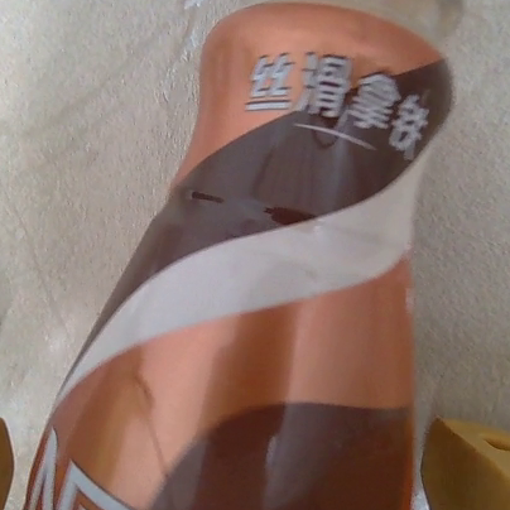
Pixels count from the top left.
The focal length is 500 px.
### In the wrist camera image, what side-to-side and up-down translation aligns the tool tip with the brown bottle?
Right by 0.2 cm, then up by 3.0 cm.

